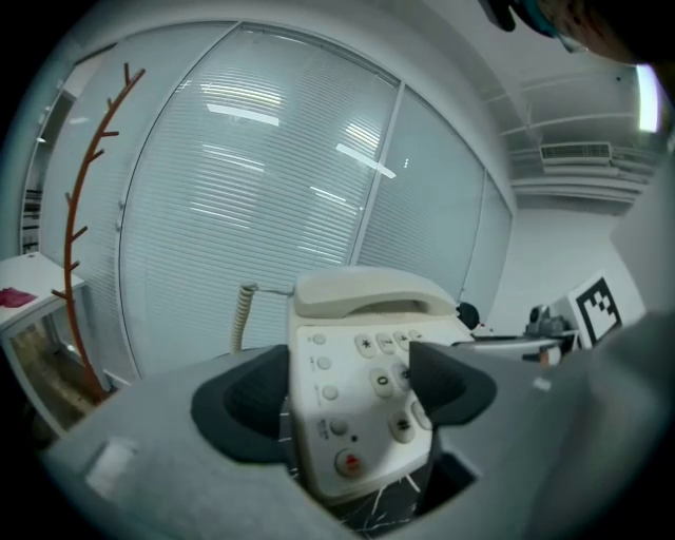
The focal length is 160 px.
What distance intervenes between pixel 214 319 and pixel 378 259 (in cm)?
82.1

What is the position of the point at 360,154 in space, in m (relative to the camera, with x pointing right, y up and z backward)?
(0.098, 0.546, -0.659)

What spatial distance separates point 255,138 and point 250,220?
1.145 ft

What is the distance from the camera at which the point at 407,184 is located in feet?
2.538

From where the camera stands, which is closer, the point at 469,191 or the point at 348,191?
the point at 348,191

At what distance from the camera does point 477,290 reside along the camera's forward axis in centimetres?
129.2

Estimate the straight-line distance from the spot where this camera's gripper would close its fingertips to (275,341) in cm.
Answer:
72.1

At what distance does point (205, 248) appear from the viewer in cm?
52.1

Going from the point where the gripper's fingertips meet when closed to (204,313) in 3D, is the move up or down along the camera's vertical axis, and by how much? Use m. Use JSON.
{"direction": "down", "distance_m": 0.142}

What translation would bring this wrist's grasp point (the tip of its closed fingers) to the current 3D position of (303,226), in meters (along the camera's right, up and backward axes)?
(-0.161, 0.234, -0.537)

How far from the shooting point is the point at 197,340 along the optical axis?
1.828ft

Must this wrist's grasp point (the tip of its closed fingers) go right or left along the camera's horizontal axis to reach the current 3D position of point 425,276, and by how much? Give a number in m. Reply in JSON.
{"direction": "right", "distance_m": 0.544}

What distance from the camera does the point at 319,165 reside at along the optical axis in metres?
0.611

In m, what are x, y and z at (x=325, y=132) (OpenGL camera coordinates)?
(-0.064, 0.615, -0.584)

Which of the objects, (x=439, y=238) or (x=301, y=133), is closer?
(x=301, y=133)

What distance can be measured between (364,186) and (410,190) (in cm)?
29.4

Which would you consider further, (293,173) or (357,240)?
(357,240)

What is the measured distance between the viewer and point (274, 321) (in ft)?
2.223

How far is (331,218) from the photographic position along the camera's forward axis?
68.1 cm

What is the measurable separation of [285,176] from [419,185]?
72.4 cm

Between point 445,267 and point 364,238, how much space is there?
70.6 cm

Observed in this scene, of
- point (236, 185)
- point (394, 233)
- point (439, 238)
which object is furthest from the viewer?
point (439, 238)

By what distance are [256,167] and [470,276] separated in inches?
67.30

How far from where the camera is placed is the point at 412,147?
74.0cm

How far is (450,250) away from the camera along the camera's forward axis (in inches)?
39.52

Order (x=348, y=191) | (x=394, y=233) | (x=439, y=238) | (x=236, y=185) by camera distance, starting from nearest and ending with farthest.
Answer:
(x=236, y=185)
(x=348, y=191)
(x=394, y=233)
(x=439, y=238)

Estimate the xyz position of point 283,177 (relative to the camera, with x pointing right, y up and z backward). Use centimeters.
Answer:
(-22.9, 37.2, -57.5)
